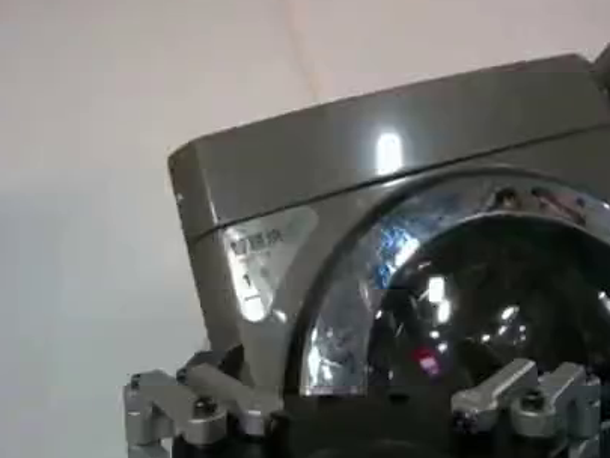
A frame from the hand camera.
**Find the depth of the spot at pixel (152, 243). [mm] No need to be exact. Just the number.**
1438

**Find the depth of the spot at pixel (401, 372). [mm] No need to be exact. Just the number.**
609

**Find the depth of the spot at pixel (64, 287). [mm] No need to be exact. Just the number.**
1370

**Find the depth of the spot at pixel (70, 293). [mm] No need to be exact. Just the number.**
1364

**Find the depth of the spot at pixel (265, 211). [mm] No need to be exact. Just the number.**
638

**Find the depth of the spot at pixel (463, 273). [mm] No need to be exact. Just the number.**
645

**Measure how far the spot at pixel (265, 211) and the spot at pixel (347, 149) are from each other. [mm] No need to be exact. Just the number.**
140

